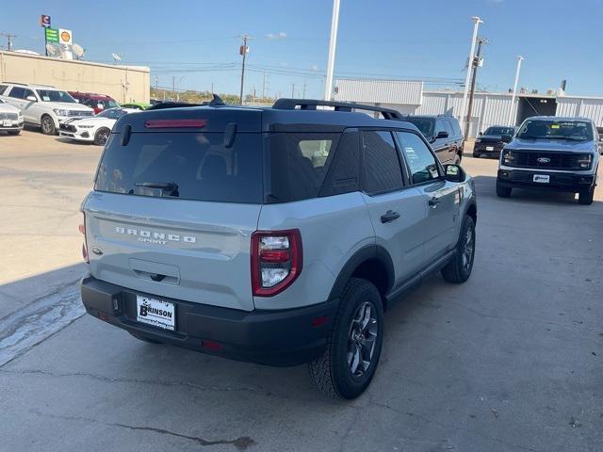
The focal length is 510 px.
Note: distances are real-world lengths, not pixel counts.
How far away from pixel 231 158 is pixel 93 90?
41.1 meters

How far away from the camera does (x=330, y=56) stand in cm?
1705

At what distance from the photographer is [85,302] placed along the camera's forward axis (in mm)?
3357

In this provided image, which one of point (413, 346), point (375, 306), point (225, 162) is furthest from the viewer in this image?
point (413, 346)

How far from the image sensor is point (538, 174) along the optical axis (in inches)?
441

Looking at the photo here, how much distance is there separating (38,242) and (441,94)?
5272 cm

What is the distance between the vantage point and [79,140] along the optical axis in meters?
20.4

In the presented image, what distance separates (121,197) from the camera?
3.21 meters

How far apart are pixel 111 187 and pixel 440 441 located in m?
2.55

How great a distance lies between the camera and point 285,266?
2723mm

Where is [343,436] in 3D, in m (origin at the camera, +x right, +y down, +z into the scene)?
(0.25, 1.23, 2.99)

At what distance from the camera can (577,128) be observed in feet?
39.4

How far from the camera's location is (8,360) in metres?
3.85

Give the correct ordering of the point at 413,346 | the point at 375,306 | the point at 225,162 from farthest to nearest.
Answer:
1. the point at 413,346
2. the point at 375,306
3. the point at 225,162

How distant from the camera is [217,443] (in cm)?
291

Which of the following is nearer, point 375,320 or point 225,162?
point 225,162

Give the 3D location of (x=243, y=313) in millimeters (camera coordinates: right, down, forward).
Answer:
(-314, 472, 2773)

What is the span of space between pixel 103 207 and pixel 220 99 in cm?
115

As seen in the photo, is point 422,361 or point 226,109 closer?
point 226,109

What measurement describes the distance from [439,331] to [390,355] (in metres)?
0.69

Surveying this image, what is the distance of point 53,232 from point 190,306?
529 cm

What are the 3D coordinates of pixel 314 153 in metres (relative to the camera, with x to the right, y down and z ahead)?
(0.08, -0.44, 3.10)

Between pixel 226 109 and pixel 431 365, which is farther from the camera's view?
pixel 431 365
